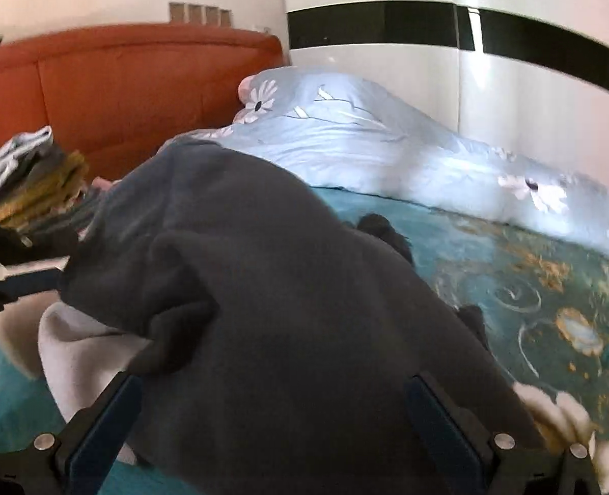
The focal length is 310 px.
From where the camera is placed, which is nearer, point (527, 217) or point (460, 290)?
point (460, 290)

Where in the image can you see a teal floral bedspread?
(543, 292)

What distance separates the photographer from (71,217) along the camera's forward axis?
1.268 feet

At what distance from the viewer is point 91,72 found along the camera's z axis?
0.727 metres

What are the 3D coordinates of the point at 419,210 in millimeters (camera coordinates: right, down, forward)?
(210, -71, 543)

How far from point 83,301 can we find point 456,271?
1.250 feet

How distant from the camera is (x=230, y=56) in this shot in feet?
4.039

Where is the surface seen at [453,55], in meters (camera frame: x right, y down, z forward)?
(0.813, -1.039, 1.292)

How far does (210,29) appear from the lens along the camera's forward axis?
1109 millimetres

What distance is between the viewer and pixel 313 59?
1.716 meters

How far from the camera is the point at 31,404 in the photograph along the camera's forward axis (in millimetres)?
166

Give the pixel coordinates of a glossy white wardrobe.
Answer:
[527,103]

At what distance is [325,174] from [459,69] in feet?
4.303

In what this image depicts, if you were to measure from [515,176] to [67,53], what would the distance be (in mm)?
1316

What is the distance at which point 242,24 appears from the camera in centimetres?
140.2

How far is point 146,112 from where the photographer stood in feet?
3.123

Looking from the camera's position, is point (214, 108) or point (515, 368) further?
point (214, 108)

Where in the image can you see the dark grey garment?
(273, 317)

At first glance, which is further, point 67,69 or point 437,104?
point 437,104

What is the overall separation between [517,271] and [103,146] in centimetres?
112.1
